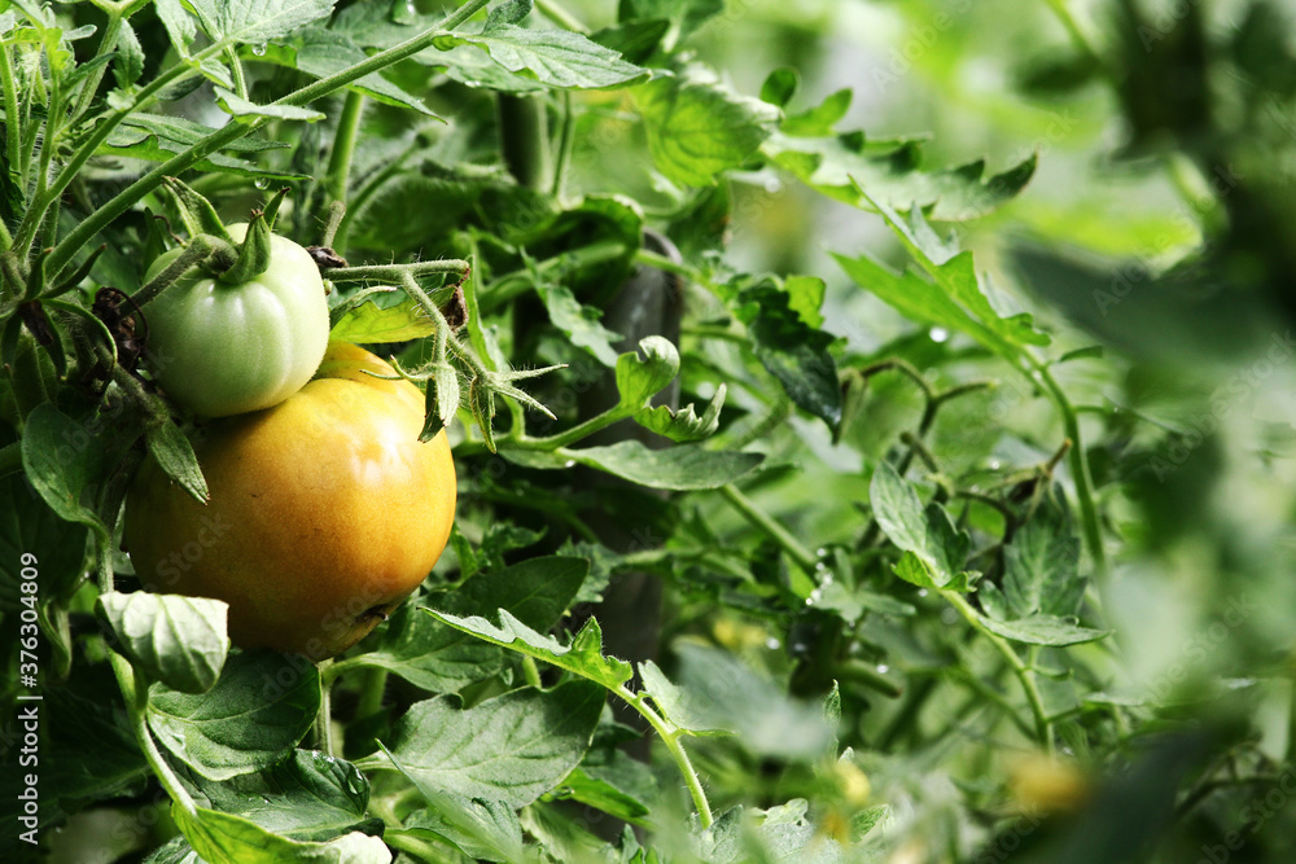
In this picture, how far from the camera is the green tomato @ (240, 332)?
13.4 in
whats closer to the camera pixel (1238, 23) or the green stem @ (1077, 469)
pixel (1238, 23)
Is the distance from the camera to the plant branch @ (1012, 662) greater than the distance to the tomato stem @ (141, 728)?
yes
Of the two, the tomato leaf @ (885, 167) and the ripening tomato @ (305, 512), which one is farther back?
the tomato leaf
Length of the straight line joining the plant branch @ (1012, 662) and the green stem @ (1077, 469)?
2.9 in
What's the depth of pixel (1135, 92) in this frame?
8.9 in
